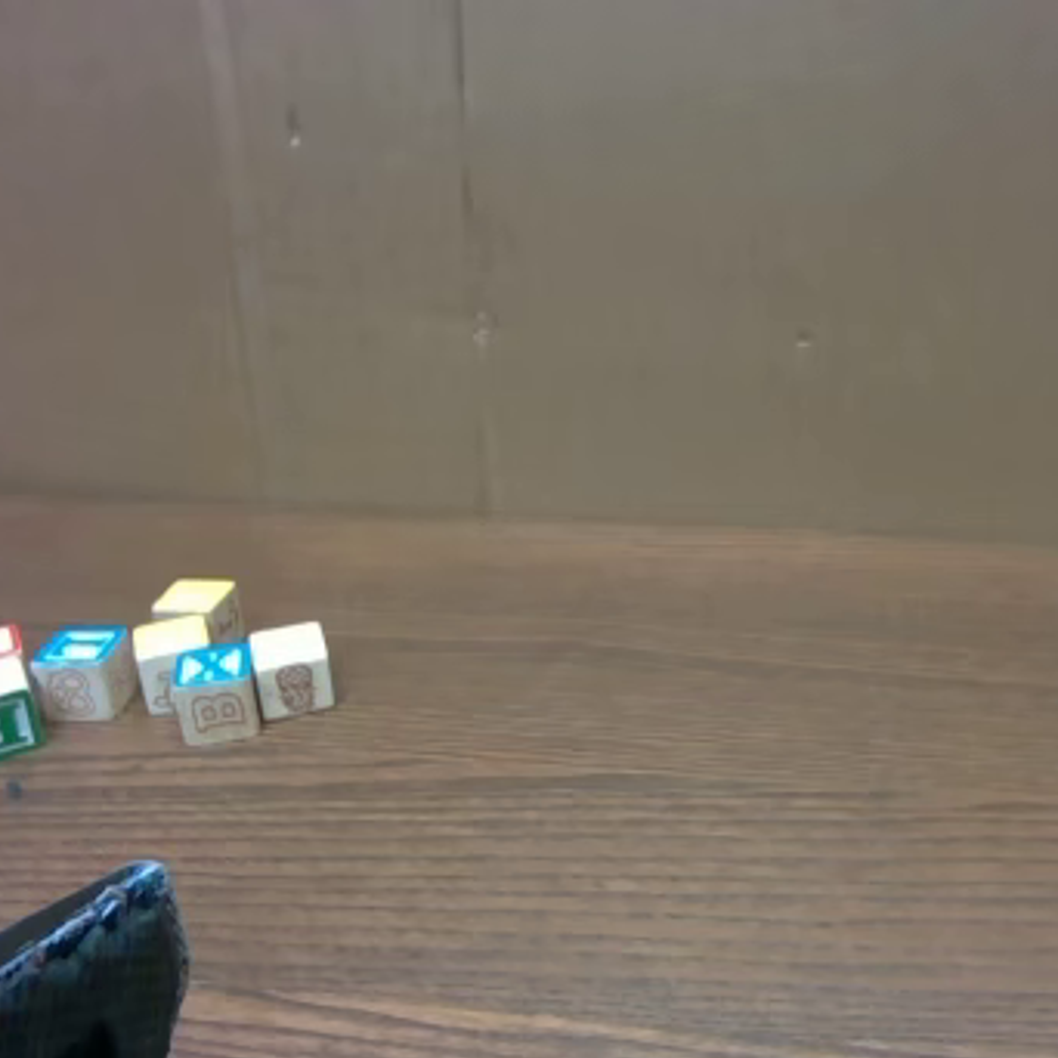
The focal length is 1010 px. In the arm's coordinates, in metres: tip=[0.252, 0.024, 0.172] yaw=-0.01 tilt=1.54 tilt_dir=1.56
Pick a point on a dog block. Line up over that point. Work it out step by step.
Dog block: pixel (289, 648)
Spot straight below the gripper: below the image
Offset right in the image ≈ -0.165 m
Offset up in the image ≈ 0.306 m
Image right, in the arm's axes = (cos(yaw), sin(yaw)) = (cos(-0.01), sin(-0.01)) = (1.000, -0.010)
Image up, in the arm's axes = (-sin(yaw), cos(yaw)) = (0.010, 1.000)
Move = offset right × image right + offset up × image up = -0.165 × (1.000, -0.010) + 0.306 × (0.010, 1.000) = (-0.162, 0.308) m
New position = tip + move = (0.252, 0.024) + (-0.162, 0.308) = (0.090, 0.332) m
Distance to move = √((-0.162)² + 0.308²) = 0.348 m
Lined up before the move (within 0.02 m)? 0.348 ≥ 0.02, so no
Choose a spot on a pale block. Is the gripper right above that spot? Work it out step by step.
Pale block: pixel (85, 666)
Spot straight below the gripper: below the image
Offset right in the image ≈ -0.248 m
Offset up in the image ≈ 0.289 m
Image right, in the arm's axes = (cos(yaw), sin(yaw)) = (cos(-0.01), sin(-0.01)) = (1.000, -0.010)
Image up, in the arm's axes = (-sin(yaw), cos(yaw)) = (0.010, 1.000)
Move = offset right × image right + offset up × image up = -0.248 × (1.000, -0.010) + 0.289 × (0.010, 1.000) = (-0.245, 0.291) m
New position = tip + move = (0.252, 0.024) + (-0.245, 0.291) = (0.007, 0.315) m
Distance to move = √((-0.245)² + 0.291²) = 0.380 m
Lined up (within 0.02 m)? 0.380 ≥ 0.02, so no
